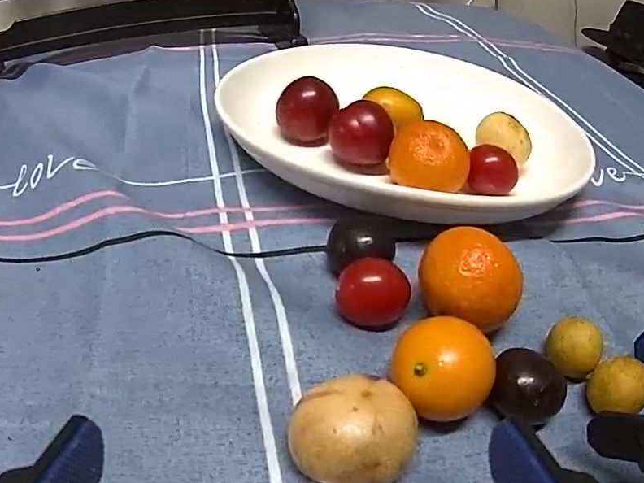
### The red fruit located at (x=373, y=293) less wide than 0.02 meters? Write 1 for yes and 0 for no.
0

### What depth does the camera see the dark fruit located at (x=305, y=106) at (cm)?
28.8 centimeters

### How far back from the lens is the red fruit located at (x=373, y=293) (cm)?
19.7 centimeters

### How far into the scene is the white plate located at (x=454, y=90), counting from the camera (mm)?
382 millimeters

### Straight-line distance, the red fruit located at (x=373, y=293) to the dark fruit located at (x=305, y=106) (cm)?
14.4 centimeters

